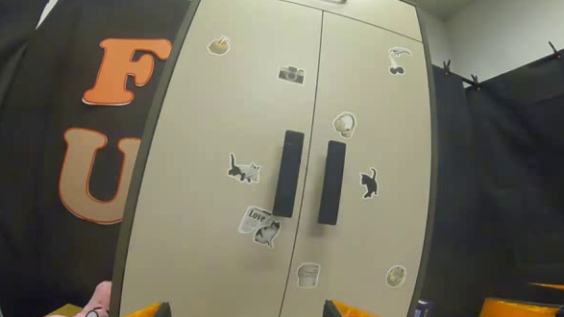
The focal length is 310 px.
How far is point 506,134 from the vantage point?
1.143 meters

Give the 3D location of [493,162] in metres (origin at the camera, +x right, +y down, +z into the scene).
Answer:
(0.975, 0.024, 1.168)

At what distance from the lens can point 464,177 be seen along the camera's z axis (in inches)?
48.01

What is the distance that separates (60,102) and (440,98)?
158.5 centimetres

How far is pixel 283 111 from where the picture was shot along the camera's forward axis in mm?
513

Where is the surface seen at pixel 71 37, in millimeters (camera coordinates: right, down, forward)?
(-755, -508, 847)

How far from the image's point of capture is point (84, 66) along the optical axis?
84.6 centimetres

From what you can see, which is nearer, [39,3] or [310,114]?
[310,114]

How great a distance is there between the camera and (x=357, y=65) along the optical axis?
0.568m

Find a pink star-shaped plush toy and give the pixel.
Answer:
(82, 315)

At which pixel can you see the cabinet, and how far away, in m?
[281,182], 0.466 m

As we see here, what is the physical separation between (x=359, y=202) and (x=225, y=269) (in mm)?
258

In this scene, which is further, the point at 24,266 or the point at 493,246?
the point at 493,246

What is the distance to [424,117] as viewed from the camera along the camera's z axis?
578 mm

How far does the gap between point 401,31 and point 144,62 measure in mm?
787

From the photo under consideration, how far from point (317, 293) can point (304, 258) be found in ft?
0.255

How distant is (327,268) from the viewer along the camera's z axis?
0.484 metres

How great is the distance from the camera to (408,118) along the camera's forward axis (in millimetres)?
566

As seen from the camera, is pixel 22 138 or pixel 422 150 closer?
pixel 422 150
